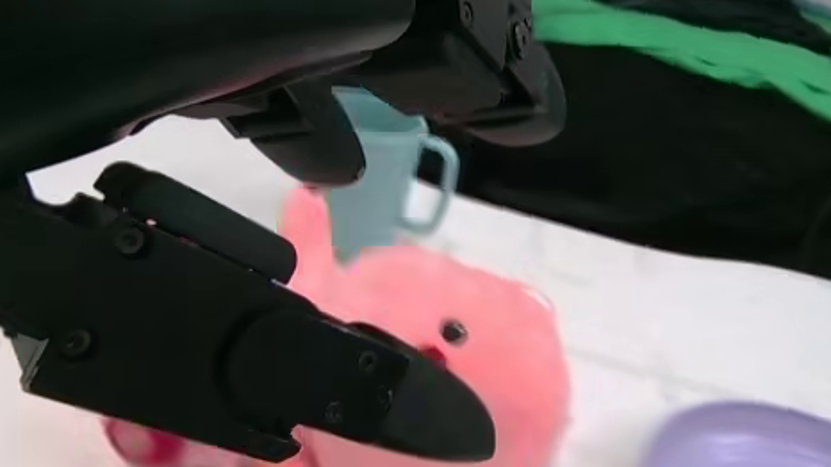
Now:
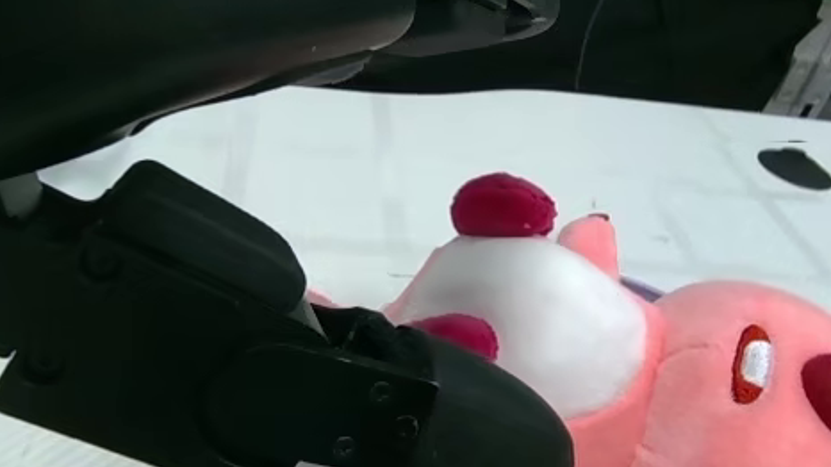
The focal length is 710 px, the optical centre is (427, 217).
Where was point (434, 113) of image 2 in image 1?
[685, 271]
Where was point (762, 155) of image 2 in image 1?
out of view
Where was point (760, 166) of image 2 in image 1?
out of view
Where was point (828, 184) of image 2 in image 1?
out of view
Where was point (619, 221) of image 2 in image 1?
out of view
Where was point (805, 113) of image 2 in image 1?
out of view
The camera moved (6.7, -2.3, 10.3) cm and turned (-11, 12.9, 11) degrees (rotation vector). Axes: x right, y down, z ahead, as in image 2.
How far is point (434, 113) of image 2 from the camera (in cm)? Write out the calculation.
Match in image 1: (685, 271)
Lens distortion: small
Corrected for the turn = (685, 271) rotated by (11, -12.9, -11) degrees = (510, 102)
Shift in x = 510 − 434 = 76 px
Pixels from centre = 510 − 427 = 83 px
Depth = (focal length × move right − pixels from centre × move ahead) ÷ shift = (710 × 6.7 − 83 × 10.3) ÷ 76 = (4757 − 854.9) ÷ 76 = 3902.1 ÷ 76 = 51.3 cm
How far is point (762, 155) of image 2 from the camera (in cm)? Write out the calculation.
Match in image 1: out of view, so can't triangulate
Depth by eye ≈ 54.3 cm
